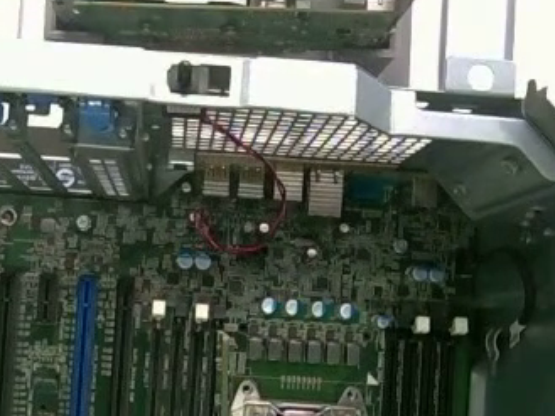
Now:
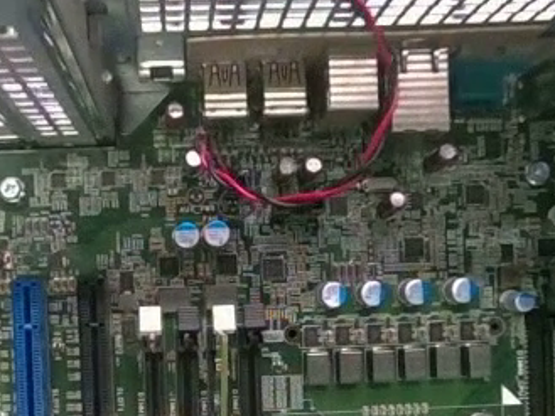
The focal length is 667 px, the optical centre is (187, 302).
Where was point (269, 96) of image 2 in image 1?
[241, 185]
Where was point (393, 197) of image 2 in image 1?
[309, 252]
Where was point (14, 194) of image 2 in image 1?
[84, 226]
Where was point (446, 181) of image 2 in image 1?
[345, 244]
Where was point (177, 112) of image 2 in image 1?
[187, 188]
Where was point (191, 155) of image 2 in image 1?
[193, 215]
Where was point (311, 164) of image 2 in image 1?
[263, 227]
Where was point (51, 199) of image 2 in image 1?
[106, 231]
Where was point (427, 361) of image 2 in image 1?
[322, 352]
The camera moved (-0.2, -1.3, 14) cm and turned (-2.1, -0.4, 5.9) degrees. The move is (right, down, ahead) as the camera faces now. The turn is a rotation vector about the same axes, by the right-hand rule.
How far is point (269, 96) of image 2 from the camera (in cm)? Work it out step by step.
Match in image 1: (241, 185)
Lens distortion: small
Without the rotation = (241, 185) rotated by (2.1, 0.4, -5.9) degrees = (232, 154)
Parallax in y = 154 - 96 = 58 px
Pixels from centre = 154 - 302 = -148 px
Depth = (focal length * move down - pixels from centre * move ahead) / parallax = (667 * (-1.3) - (-148) * 14) / 58 = (-867.1 - (-2072)) / 58 = 1204.9 / 58 = 20.8 cm
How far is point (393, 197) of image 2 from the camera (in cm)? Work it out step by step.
Match in image 1: (309, 252)
Lens distortion: small
Without the rotation = (309, 252) rotated by (2.1, 0.4, -5.9) degrees = (307, 215)
Parallax in x = 307 - 393 = -86 px
Pixels from centre = 307 - 187 = 120 px
Depth = (focal length * move right - pixels from centre * move ahead) / parallax = (667 * (-0.2) - 120 * 14) / (-86) = (-133.4 - 1680) / (-86) = -1813.4 / (-86) = 21.1 cm
